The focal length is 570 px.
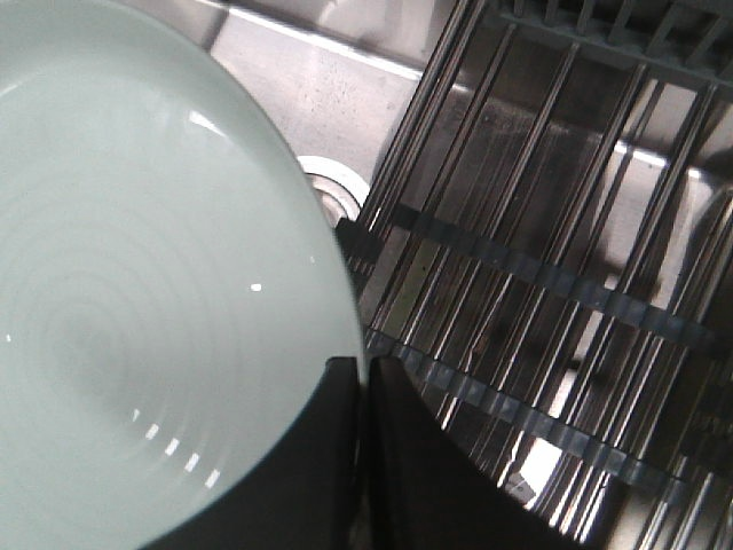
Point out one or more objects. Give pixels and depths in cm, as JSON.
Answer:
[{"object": "plate", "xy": [138, 297], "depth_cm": 14.8}]

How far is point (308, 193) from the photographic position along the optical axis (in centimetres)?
13.2

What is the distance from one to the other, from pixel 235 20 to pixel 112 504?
0.450 m

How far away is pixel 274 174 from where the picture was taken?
13.4 centimetres

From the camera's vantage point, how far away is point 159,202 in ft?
0.473

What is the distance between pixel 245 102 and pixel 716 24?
8.70 inches

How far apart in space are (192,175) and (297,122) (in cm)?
36.0

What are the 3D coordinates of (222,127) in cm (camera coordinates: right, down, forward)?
(-3.5, -3.1, 13.6)

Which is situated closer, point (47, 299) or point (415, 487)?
point (415, 487)

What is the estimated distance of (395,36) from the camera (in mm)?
449

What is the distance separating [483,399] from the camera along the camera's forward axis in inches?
11.51

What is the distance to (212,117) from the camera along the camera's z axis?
0.136 meters

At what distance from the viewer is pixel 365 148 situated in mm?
472

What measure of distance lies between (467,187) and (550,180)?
5.4cm

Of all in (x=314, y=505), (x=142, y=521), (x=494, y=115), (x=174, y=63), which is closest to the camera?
(x=314, y=505)

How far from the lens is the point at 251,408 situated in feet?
0.467

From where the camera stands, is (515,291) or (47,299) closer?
(47,299)

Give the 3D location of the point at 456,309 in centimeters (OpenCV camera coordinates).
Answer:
(4.7, 2.9, 30.1)
